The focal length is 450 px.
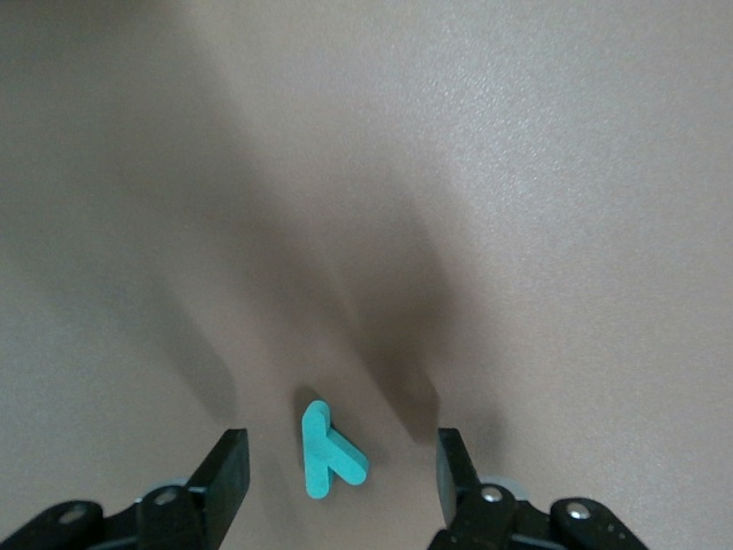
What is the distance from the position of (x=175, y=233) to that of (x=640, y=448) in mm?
178

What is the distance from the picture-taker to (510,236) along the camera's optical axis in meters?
0.143

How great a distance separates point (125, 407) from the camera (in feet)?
0.553

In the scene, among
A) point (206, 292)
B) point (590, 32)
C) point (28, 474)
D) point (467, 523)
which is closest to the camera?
point (467, 523)

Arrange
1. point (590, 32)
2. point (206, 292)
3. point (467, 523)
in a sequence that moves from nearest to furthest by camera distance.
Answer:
point (467, 523) → point (590, 32) → point (206, 292)

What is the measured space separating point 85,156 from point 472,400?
0.158 metres

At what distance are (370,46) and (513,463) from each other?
149mm

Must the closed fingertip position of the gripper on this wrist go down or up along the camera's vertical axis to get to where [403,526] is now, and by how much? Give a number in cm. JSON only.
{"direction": "down", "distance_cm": 3.1}

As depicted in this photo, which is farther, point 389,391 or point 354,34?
point 389,391

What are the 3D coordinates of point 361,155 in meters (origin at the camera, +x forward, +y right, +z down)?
(0.143, -0.003, -0.040)

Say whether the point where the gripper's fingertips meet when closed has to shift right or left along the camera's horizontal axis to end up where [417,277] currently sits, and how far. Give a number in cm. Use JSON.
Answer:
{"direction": "right", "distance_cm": 2.6}

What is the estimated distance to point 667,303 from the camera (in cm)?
14.3

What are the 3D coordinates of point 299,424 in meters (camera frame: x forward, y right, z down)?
(0.163, -0.026, 0.053)

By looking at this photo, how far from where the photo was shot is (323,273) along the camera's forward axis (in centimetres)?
15.1

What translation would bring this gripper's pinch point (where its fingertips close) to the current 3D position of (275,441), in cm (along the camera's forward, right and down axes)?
(0.1, -2.5, -0.2)

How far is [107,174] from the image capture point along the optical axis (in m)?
0.152

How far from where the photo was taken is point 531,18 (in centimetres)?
13.1

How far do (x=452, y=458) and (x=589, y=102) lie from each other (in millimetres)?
115

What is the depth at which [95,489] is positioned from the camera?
17.7 centimetres

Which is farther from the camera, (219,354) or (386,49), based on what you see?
(219,354)

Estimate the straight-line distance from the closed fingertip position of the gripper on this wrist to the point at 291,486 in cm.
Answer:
2.6

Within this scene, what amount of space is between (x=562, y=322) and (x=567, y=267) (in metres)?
0.019

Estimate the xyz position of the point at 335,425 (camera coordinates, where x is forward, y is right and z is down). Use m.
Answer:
(0.162, -0.013, 0.053)

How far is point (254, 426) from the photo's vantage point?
0.165 meters

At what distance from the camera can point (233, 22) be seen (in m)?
0.138

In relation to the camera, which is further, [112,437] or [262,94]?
[112,437]

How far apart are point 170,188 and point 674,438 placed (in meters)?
0.193
